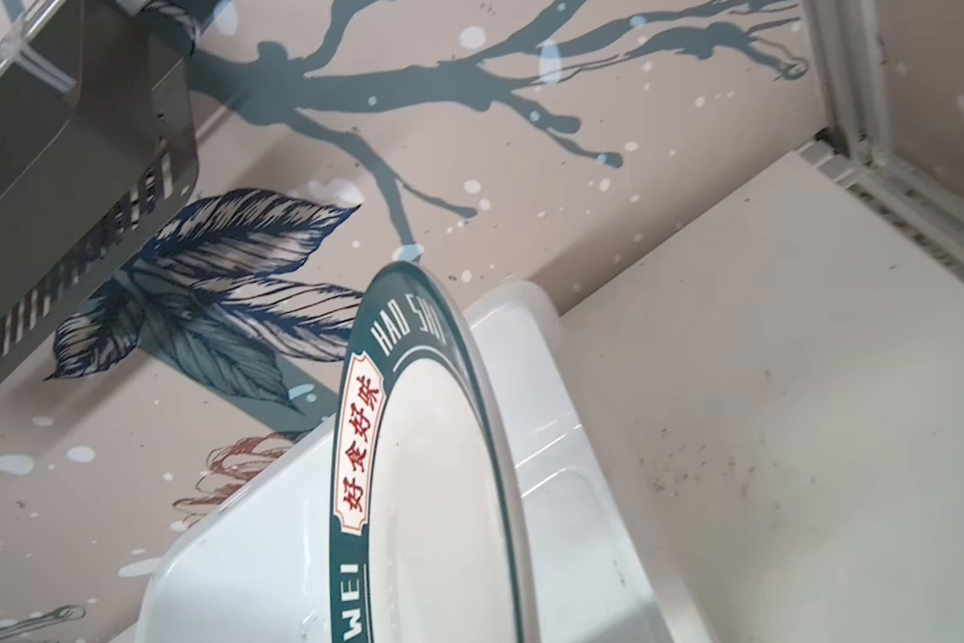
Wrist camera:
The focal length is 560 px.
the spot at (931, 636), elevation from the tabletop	0 mm
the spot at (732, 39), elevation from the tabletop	110 mm
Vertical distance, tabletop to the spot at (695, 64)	113 mm
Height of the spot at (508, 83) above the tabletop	198 mm
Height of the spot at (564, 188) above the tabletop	94 mm
